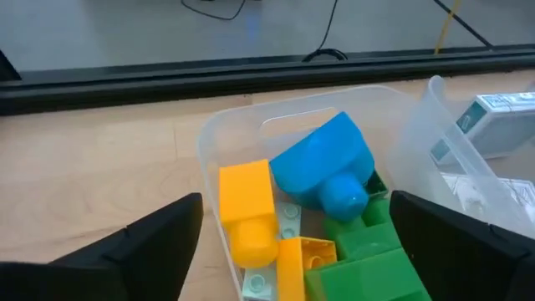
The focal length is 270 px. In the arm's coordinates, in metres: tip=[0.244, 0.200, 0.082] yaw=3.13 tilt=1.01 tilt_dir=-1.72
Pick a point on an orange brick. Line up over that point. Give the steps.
Orange brick: at (247, 207)
Spot straight below the gripper: (271, 239)
Gap right in the picture ~ -0.014 m
Gap up in the picture ~ 0.016 m
Picture right, in the arm's axes = (cos(yaw), sin(yaw)) = (cos(3.13), sin(3.13)) = (-1.000, 0.012)
Picture up, in the arm's axes = (-sin(yaw), cos(yaw)) = (-0.012, -1.000)
Move = gap right * picture right + gap up * picture up = -0.014 * (-1.000, 0.012) + 0.016 * (-0.012, -1.000) = (0.014, -0.016) m
Target = tip + move = (0.244, 0.200) + (0.014, -0.016) = (0.258, 0.184) m
Distance to move = sqrt(0.014**2 + (-0.016)**2) = 0.021 m
Lined up before moving (within 0.02 m)? 0.021 >= 0.02, so no
